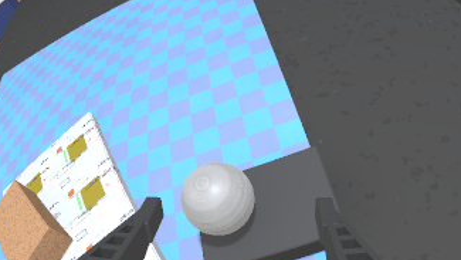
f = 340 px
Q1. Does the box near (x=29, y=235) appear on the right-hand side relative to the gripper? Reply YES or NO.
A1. NO

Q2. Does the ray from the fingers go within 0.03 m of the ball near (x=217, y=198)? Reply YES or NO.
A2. YES

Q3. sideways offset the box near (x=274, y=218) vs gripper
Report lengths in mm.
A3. Right 13 mm

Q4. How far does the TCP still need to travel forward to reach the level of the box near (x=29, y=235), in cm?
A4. About 4.8 cm

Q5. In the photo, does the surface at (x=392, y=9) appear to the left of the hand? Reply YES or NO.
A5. NO

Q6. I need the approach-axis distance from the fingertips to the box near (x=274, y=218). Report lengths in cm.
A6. About 4.0 cm

